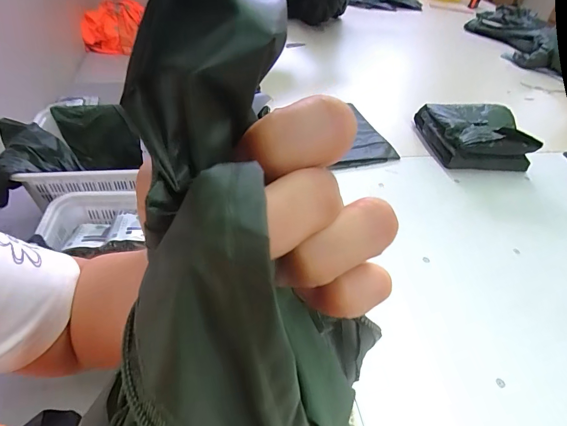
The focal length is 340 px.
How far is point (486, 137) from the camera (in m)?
0.978
